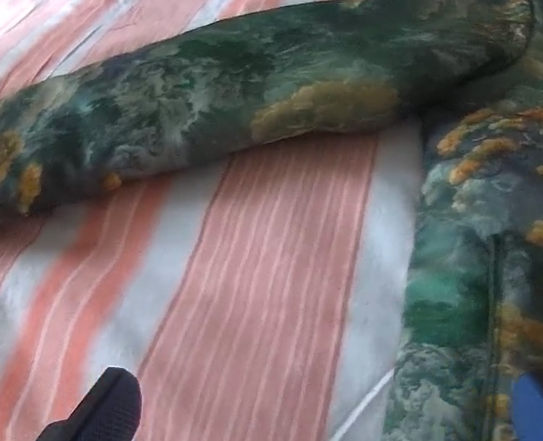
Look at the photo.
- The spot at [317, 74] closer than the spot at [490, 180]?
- Nope
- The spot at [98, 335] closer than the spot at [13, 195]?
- Yep
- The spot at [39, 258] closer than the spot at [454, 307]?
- Nope
